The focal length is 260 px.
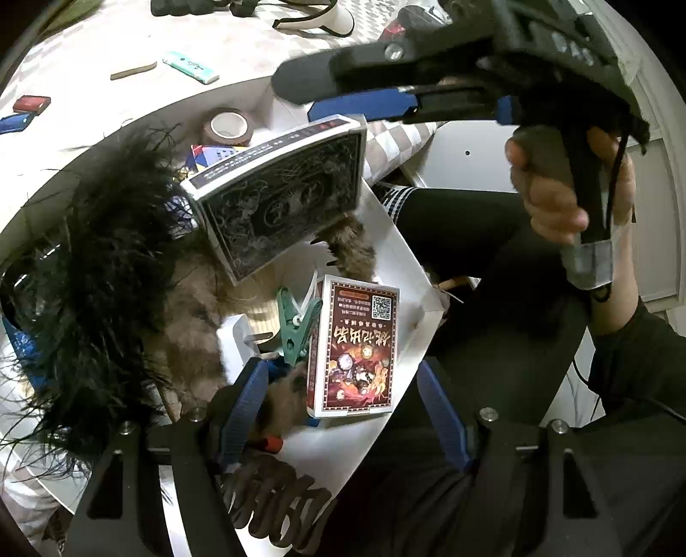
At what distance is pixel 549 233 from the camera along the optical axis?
0.388 feet

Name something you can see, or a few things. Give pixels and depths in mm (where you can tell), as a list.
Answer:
- black fur (107, 256)
- red card box (353, 351): 158 mm
- dark patterned card box (282, 193)

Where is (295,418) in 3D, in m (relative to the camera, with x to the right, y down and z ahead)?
(-0.027, 0.076, 0.147)

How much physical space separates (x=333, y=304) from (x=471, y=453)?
113 mm

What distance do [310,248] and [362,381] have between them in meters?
0.106

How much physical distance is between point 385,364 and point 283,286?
0.275 ft

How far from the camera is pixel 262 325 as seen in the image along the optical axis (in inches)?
6.07

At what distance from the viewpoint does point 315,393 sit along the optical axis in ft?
0.472

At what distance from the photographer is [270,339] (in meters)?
0.157

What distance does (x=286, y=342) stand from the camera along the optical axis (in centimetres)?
16.2

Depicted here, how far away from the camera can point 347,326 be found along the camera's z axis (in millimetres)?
159

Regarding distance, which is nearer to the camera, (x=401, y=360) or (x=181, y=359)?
(x=181, y=359)

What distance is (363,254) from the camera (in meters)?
0.176

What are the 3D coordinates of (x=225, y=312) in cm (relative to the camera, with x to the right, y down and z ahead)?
(-6.0, 1.0, 12.7)

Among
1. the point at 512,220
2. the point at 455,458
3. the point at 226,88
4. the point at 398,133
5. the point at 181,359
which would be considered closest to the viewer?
the point at 455,458

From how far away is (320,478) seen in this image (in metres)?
0.154

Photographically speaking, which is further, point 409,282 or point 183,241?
point 409,282

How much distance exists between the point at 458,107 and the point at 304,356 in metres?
0.178
